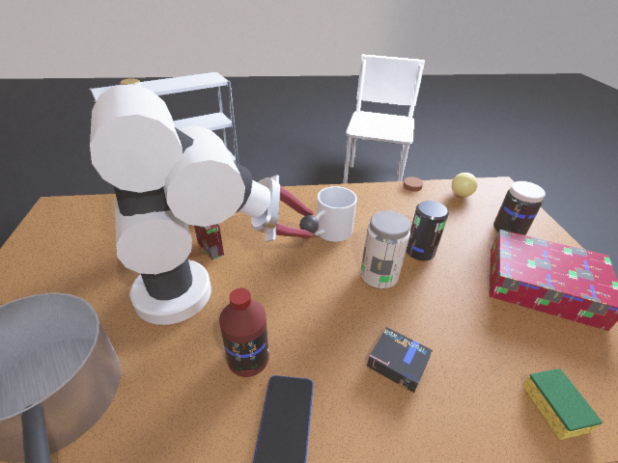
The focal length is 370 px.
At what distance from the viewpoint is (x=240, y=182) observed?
0.531 m

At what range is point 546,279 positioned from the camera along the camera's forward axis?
697 millimetres

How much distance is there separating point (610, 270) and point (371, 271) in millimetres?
467

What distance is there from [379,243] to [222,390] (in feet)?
1.189

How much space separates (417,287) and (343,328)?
0.190 m

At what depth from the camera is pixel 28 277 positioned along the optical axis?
29.46 inches

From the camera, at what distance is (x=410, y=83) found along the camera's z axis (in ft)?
8.304

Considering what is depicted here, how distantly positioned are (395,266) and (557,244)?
36.7 cm

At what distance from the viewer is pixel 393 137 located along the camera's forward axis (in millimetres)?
2410

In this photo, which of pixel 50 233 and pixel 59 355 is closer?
pixel 59 355

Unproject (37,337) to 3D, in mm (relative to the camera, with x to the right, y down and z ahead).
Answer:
(-448, 174, 607)

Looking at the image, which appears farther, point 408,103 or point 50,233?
point 408,103

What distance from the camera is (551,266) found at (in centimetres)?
72.5

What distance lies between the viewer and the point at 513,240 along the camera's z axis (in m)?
0.784

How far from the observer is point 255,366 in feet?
1.908

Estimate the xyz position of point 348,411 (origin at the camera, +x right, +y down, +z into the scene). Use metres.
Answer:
(0.059, 0.272, 0.557)

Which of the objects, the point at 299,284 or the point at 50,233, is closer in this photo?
the point at 299,284
